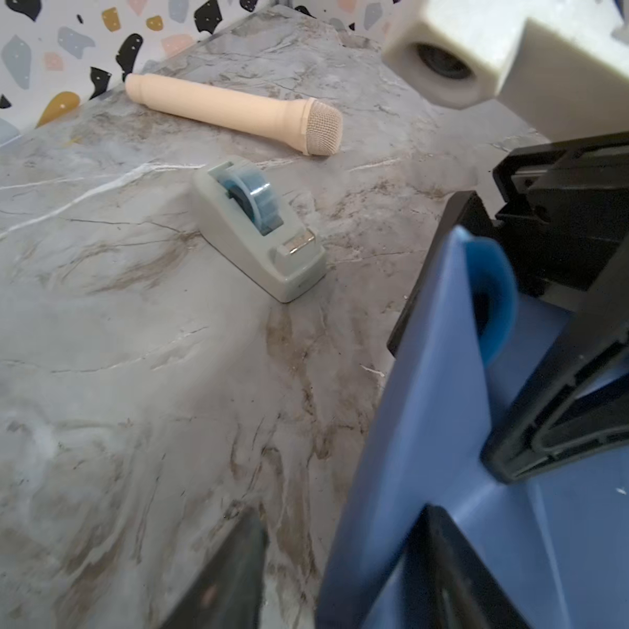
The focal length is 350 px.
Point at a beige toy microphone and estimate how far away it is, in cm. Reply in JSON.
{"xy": [304, 123], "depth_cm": 34.5}
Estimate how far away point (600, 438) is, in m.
0.102
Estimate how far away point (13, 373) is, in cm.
23.1
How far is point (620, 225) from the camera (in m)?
0.107
